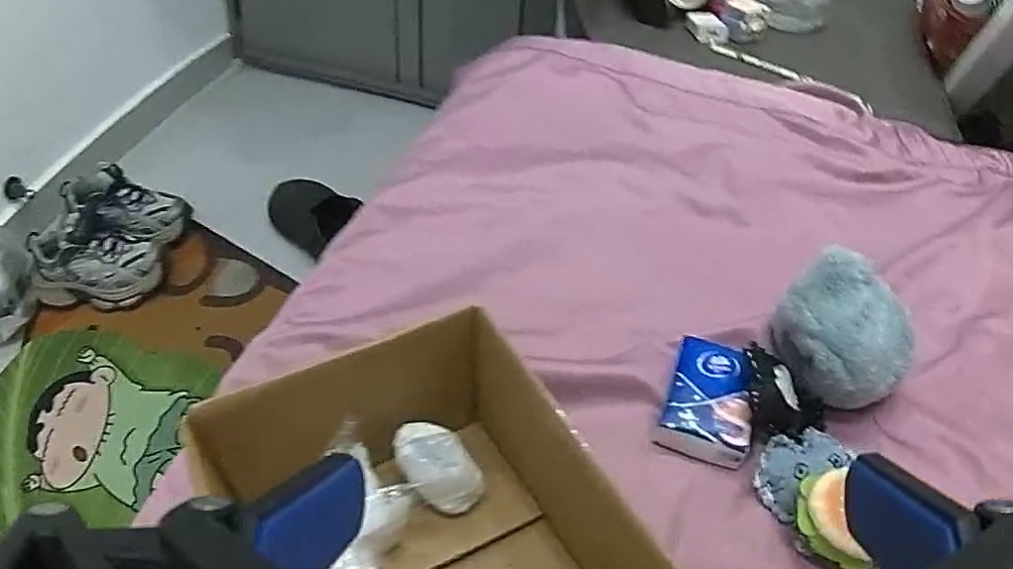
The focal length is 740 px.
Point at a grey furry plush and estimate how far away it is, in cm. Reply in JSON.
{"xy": [840, 328], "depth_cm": 40.4}
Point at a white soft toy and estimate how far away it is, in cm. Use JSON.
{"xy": [438, 467], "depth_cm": 34.6}
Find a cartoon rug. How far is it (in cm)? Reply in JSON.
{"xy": [81, 426], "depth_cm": 84.2}
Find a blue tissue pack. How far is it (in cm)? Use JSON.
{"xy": [707, 400], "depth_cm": 41.9}
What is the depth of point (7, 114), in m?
0.946
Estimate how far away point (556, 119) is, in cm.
61.3
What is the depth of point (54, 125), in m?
1.066
